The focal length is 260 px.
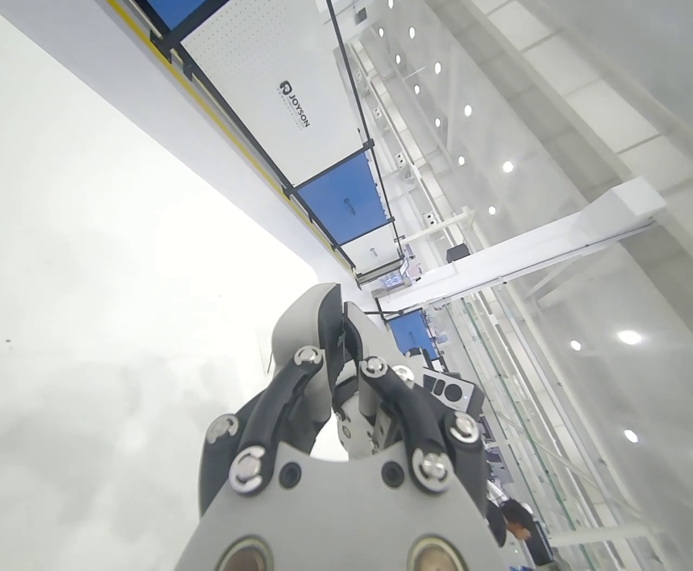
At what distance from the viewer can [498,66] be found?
10.387 feet

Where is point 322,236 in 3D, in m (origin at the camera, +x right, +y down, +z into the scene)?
(-0.239, -0.802, 3.041)

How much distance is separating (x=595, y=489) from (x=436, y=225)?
16.173ft

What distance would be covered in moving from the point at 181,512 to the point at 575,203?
13.430 feet

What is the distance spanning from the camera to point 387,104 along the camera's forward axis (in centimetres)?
529.8

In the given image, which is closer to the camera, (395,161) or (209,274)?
(209,274)

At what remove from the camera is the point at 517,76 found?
2961 mm

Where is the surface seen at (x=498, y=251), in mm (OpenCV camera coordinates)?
(1928, -610, 3005)

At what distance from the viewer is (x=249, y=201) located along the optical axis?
158.9 cm

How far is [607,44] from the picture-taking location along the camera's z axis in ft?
6.847

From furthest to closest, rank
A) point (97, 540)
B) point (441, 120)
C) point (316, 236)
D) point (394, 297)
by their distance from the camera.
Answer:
point (441, 120) > point (394, 297) > point (316, 236) > point (97, 540)

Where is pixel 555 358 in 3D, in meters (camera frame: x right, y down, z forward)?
(3.509, 0.943, 3.988)

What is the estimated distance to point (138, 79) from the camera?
103.2 cm

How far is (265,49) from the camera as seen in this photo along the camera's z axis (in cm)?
132.2

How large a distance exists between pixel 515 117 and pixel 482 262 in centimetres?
198.9

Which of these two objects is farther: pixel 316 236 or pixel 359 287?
pixel 359 287

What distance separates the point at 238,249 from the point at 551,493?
6285 millimetres

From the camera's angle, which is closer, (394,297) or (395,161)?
(394,297)

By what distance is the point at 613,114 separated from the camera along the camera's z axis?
7.300 ft

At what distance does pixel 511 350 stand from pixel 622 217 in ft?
10.520

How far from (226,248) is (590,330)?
4499mm

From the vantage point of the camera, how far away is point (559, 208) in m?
3.028

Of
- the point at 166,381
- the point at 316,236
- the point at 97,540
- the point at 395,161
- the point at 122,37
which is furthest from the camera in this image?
the point at 395,161
